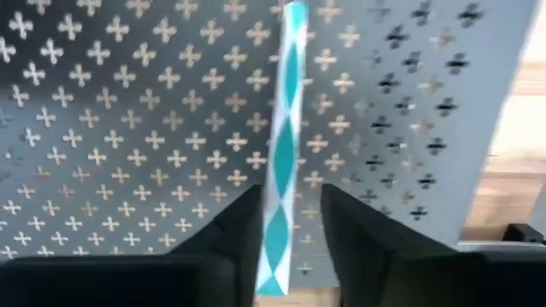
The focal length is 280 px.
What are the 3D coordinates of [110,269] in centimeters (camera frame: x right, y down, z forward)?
(-2.1, 1.5, 3.5)

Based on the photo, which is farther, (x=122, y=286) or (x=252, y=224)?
(x=252, y=224)

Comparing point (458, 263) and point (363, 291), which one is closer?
point (458, 263)

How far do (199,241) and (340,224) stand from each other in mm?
43

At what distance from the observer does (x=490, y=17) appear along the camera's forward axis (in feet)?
0.632

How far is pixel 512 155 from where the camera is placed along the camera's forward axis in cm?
25.7

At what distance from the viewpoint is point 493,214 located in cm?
28.0

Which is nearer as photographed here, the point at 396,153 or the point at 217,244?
the point at 217,244

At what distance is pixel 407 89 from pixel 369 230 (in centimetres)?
17.1

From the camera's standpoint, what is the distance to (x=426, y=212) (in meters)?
0.248

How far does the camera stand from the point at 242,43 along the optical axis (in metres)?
0.174

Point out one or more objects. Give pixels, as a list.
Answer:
- slim teal-and-white strip (282, 146)

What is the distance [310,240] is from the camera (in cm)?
26.1

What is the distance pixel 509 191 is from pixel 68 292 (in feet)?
1.154

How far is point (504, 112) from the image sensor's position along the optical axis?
0.237 meters

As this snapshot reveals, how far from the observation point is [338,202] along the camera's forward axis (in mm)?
88

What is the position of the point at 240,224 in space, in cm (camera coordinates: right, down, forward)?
(-0.8, 1.9, 7.2)

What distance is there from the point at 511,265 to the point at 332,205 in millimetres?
57
